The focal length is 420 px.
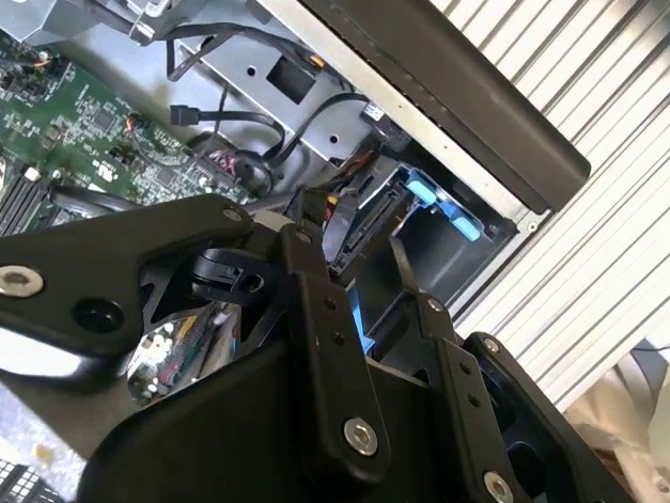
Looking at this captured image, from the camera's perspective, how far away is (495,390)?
0.11 meters

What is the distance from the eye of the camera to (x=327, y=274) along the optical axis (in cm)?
10.8

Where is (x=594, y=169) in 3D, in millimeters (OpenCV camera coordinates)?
(232, -74, 377)

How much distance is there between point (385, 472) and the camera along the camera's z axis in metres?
0.06

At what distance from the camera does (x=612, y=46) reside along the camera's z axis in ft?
1.12

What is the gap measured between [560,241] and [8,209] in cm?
46.9

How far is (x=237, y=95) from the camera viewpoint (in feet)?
1.04

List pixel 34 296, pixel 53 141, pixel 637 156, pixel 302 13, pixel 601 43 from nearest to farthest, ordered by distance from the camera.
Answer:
pixel 34 296 < pixel 302 13 < pixel 53 141 < pixel 601 43 < pixel 637 156

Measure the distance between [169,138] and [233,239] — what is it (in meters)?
0.26

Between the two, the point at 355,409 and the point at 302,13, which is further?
the point at 302,13

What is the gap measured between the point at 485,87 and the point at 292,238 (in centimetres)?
13.2

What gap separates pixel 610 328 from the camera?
43.1 cm

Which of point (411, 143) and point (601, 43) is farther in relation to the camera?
point (601, 43)

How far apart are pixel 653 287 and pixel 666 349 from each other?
0.841 ft

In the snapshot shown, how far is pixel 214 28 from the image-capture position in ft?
0.73

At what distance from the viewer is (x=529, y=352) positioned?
0.43 m

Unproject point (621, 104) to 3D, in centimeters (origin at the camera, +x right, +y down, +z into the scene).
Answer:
(24.5, -12.6, 36.0)

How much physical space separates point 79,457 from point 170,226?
49mm

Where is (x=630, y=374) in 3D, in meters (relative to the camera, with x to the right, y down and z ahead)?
(0.499, 0.207, 0.709)

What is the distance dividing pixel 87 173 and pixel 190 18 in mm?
171

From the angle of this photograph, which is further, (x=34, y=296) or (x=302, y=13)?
(x=302, y=13)

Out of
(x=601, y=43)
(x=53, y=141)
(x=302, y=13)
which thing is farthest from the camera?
(x=601, y=43)

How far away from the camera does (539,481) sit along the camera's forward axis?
91 millimetres
